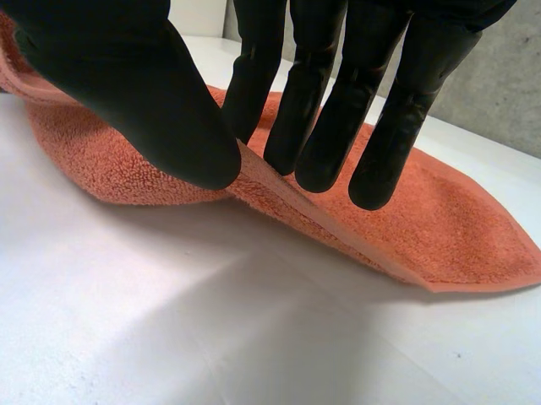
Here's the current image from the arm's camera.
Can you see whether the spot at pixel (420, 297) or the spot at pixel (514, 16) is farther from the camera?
The spot at pixel (514, 16)
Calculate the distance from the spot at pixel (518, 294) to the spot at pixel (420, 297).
69 millimetres
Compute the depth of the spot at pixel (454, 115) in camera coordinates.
587 millimetres
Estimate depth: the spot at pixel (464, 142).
514 millimetres
